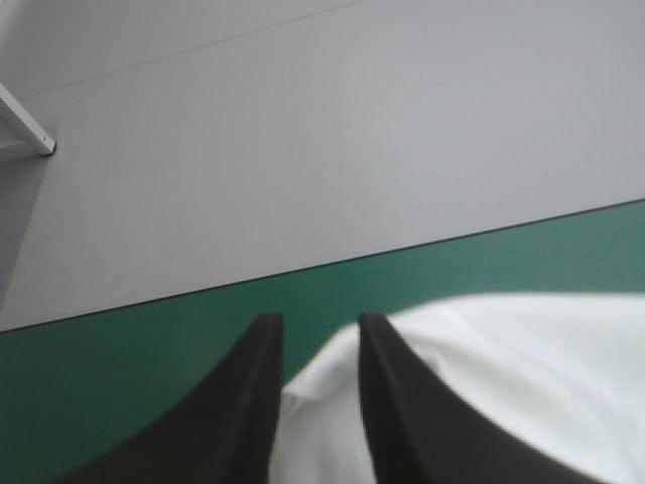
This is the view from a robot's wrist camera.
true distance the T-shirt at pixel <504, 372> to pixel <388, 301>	8.1 centimeters
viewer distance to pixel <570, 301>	29.9 centimeters
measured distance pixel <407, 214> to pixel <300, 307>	10.4 centimeters
